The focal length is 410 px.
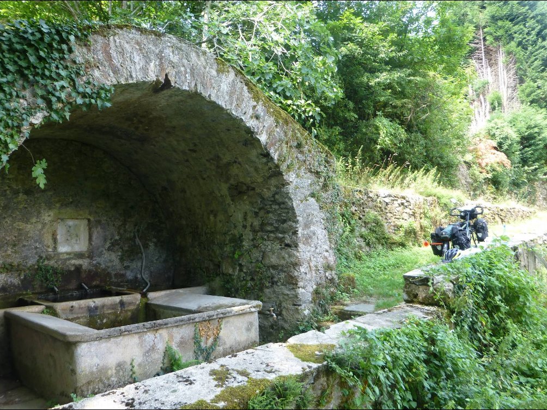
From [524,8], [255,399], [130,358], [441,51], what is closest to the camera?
[255,399]

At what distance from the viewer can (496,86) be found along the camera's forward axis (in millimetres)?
22328

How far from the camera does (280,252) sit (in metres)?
5.36

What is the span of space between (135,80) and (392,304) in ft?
13.4

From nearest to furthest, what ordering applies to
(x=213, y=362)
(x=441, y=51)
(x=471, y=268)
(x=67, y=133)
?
(x=213, y=362) < (x=471, y=268) < (x=67, y=133) < (x=441, y=51)

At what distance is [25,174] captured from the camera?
576 centimetres

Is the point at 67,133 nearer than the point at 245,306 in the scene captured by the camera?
No

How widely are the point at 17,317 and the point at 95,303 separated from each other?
85 cm

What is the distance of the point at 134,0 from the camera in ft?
26.9

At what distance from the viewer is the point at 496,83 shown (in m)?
22.5

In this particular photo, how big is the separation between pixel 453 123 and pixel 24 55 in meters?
12.9

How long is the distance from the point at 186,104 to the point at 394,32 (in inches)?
358

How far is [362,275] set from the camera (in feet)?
22.2

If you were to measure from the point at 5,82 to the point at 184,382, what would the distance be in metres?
2.56

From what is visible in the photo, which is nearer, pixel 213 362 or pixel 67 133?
pixel 213 362

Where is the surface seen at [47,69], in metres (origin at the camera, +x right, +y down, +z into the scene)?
(-1.82, -1.09, 3.32)

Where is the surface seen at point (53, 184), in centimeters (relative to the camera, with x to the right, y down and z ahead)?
(-322, -29, 602)

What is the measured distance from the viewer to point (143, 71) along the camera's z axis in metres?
3.96

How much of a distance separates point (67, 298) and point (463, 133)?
44.3 feet

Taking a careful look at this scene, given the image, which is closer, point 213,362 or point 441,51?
point 213,362

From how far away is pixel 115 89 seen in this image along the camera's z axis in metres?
3.91

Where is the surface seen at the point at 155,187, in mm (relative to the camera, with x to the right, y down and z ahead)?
(-1957, -298, 6834)

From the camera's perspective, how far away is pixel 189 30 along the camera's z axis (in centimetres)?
662
